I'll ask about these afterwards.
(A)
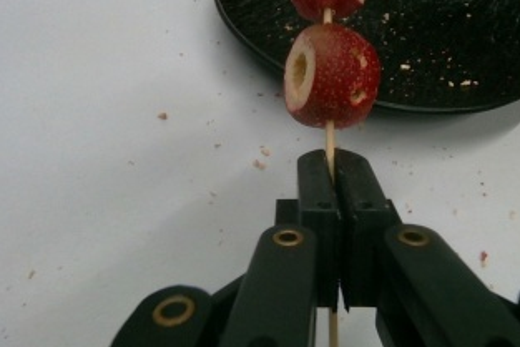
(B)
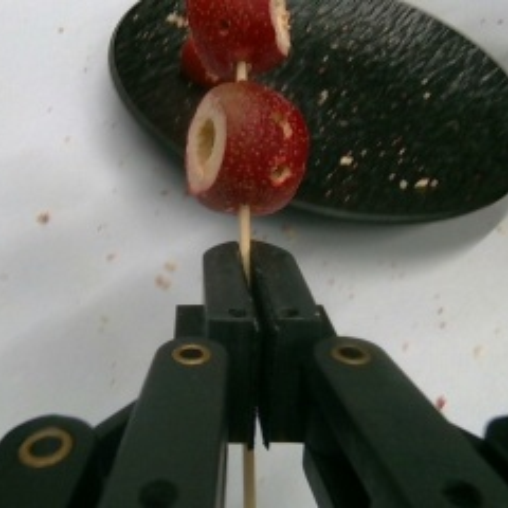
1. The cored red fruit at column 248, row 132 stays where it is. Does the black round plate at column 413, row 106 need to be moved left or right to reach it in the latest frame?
left
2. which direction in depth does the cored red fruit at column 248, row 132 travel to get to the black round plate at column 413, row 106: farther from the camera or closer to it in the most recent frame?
farther
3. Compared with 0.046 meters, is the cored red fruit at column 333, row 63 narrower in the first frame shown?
yes
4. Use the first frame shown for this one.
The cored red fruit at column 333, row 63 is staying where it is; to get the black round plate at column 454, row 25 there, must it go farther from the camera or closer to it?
closer
